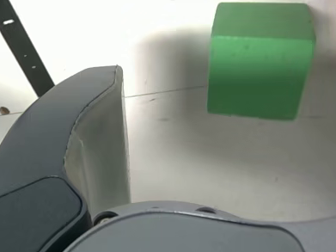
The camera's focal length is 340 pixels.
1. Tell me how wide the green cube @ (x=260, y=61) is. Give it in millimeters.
39 millimeters
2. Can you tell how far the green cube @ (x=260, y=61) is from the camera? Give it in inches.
5.3 inches
